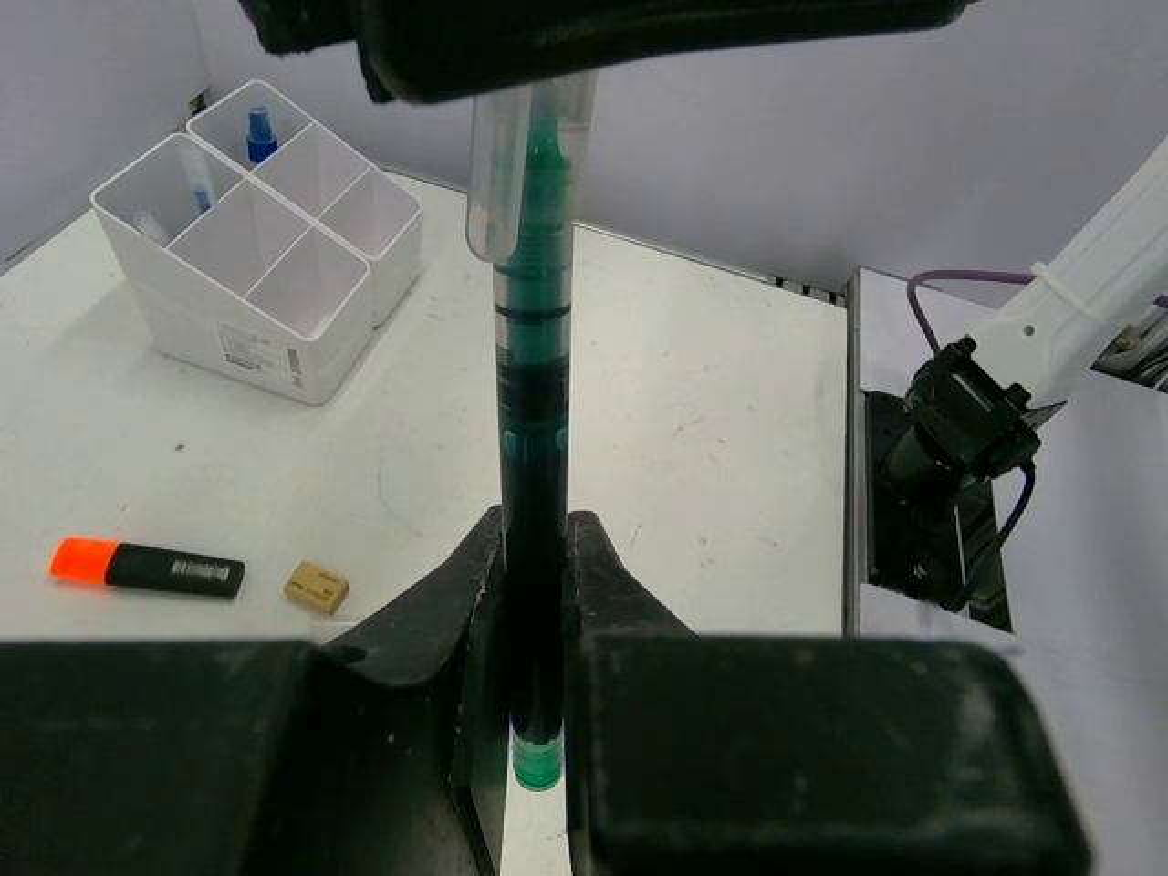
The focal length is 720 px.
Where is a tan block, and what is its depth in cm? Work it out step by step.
Location: (314, 584)
Opposite edges: (290, 575), (342, 601)
Size in the image = sqrt((342 - 290)^2 + (601 - 575)^2) = 58 px
Real size: about 3.6 cm
Depth = focal length * real size / size in the image = 720 * 3.6 / 58 = 44.7 cm
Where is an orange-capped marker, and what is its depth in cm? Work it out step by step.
Location: (146, 568)
Opposite edges: (52, 559), (243, 576)
Size in the image = sqrt((243 - 52)^2 + (576 - 559)^2) = 192 px
Real size: about 10.9 cm
Depth = focal length * real size / size in the image = 720 * 10.9 / 192 = 40.9 cm
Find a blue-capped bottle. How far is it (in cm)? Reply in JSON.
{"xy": [261, 132], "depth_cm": 55.1}
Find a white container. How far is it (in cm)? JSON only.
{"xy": [256, 245], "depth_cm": 54.8}
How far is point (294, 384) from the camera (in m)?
0.524
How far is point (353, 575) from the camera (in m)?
0.464
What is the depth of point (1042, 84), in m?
0.603
